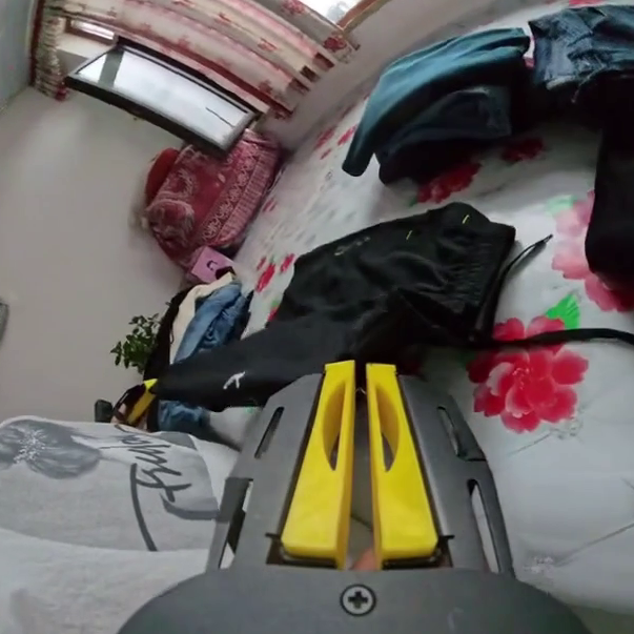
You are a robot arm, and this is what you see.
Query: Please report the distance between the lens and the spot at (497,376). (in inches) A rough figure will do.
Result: 10 in
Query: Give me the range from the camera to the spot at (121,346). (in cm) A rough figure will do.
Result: 140 cm
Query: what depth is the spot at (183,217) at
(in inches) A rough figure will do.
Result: 62 in
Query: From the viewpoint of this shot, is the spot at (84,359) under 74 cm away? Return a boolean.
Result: False
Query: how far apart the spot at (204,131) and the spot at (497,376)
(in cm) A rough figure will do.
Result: 208 cm
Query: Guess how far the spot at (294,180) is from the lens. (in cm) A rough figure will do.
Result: 142 cm
